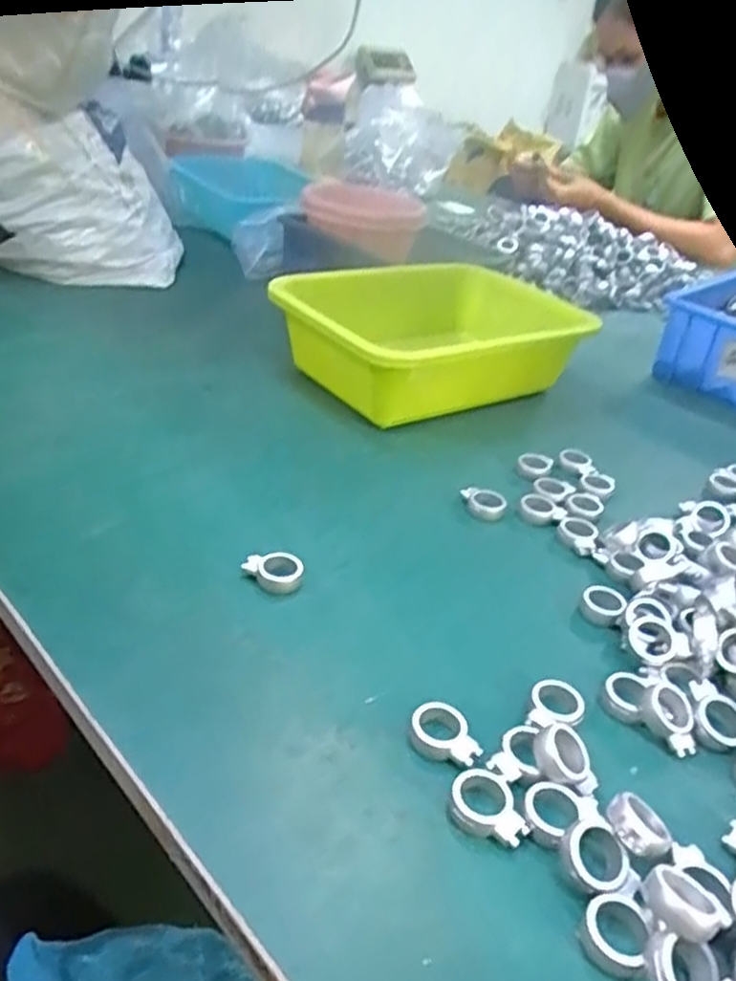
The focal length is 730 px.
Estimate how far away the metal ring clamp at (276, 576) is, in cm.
42.0
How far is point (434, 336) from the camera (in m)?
0.62
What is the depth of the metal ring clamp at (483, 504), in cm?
51.3
